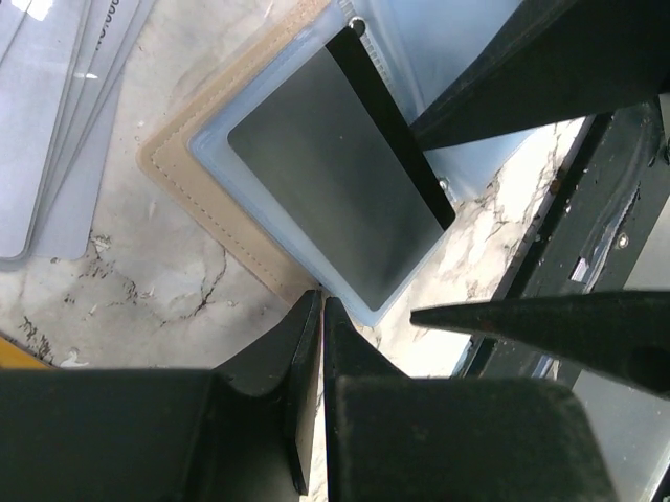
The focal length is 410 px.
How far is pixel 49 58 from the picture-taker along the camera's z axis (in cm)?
9.1

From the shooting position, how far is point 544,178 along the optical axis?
22.3 centimetres

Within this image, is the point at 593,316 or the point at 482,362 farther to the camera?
the point at 482,362

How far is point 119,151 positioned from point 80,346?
0.057 m

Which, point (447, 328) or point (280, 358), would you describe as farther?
point (447, 328)

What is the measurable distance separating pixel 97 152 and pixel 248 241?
0.050m

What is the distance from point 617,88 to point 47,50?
150 mm

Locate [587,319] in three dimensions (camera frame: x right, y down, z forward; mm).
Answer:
(50, 13, 81)

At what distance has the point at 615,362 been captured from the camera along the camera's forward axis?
2.96 inches

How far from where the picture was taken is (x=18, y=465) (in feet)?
0.096

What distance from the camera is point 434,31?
152mm

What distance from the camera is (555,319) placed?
0.088 metres

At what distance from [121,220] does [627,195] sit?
0.313 metres

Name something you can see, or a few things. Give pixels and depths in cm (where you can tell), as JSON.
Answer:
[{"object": "card holder", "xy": [178, 174], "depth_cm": 11.8}, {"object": "clear bluish sleeve", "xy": [450, 42]}]

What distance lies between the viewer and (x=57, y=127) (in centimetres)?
9.6

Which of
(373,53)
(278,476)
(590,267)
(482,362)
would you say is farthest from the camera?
(590,267)

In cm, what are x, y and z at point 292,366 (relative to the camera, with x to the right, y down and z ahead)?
(-0.9, 2.2, 8.3)

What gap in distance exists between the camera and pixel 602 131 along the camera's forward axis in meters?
0.248
